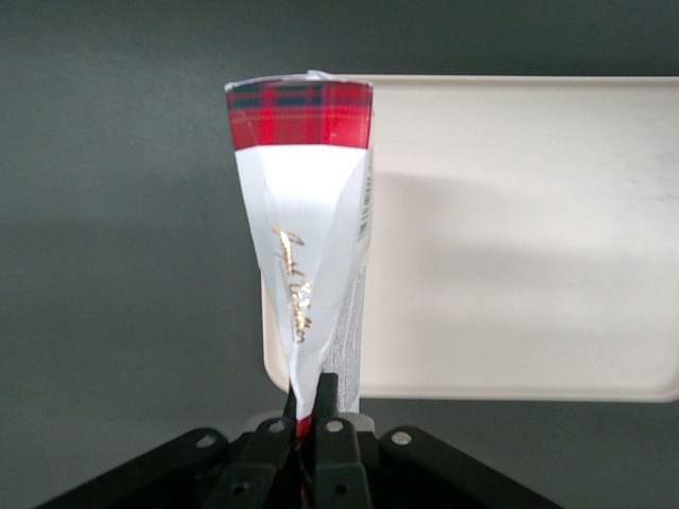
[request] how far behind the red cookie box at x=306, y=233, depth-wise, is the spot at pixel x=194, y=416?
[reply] 26 centimetres.
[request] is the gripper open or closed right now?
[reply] it's mostly closed, pinching the end of a package.
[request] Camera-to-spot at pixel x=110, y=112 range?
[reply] 33 centimetres.
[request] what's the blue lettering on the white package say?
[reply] the lettering is gold, not blue
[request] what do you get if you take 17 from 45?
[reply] 28
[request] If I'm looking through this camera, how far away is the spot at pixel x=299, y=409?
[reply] 13 centimetres.
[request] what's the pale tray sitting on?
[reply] a dark grey surface
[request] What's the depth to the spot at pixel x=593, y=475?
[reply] 38 centimetres.
